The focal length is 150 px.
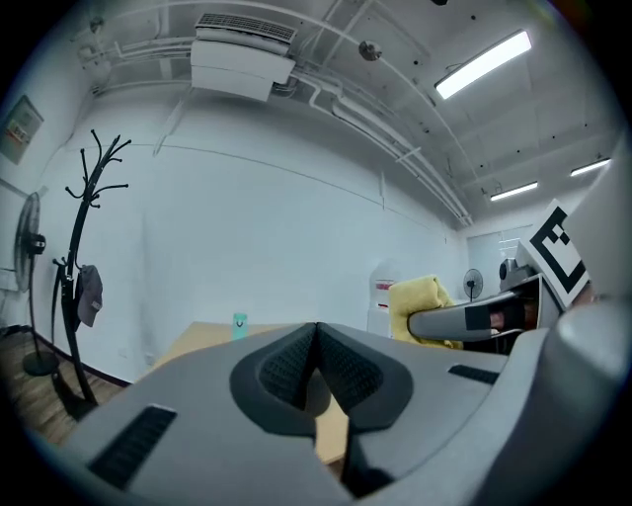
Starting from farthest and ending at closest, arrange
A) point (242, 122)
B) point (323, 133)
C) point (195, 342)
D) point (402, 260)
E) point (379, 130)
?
point (402, 260) > point (323, 133) > point (379, 130) > point (242, 122) > point (195, 342)

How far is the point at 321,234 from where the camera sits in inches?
59.46

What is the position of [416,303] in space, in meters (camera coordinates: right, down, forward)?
(0.103, 0.056, 0.135)

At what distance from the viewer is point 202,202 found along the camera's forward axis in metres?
1.051

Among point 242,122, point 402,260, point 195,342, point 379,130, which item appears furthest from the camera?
point 402,260

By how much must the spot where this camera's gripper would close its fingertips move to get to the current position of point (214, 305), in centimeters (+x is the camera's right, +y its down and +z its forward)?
(-79.0, 37.1, 87.1)

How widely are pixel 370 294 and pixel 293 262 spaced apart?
0.996 metres

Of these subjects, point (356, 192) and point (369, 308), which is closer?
point (369, 308)

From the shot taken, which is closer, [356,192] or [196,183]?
[196,183]

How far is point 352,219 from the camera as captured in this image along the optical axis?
5.683 ft

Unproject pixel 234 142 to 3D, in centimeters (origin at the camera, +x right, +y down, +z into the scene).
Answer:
(-84.7, -110.3, 123.2)

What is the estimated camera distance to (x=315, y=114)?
180.7 cm

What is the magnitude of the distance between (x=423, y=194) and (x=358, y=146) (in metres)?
1.932

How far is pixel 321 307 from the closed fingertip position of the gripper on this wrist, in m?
1.361

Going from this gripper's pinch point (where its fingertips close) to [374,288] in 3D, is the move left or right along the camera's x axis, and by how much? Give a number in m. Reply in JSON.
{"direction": "right", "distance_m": 0.655}

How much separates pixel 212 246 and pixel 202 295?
0.382 m

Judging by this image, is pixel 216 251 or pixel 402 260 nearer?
pixel 216 251

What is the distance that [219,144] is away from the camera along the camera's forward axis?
1.161 metres

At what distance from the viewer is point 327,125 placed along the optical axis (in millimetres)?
1870

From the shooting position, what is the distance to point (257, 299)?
1135 millimetres

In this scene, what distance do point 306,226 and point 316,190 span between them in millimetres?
455

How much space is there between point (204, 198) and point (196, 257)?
19.84 inches

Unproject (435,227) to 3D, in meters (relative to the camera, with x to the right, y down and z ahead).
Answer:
(2.723, -0.519, 2.912)

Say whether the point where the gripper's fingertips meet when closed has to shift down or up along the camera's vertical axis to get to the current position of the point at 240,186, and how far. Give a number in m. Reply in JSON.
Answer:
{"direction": "up", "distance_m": 0.634}

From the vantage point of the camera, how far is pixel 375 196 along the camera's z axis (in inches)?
79.64

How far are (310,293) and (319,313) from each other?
0.223 m

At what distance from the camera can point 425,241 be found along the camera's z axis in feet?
8.304
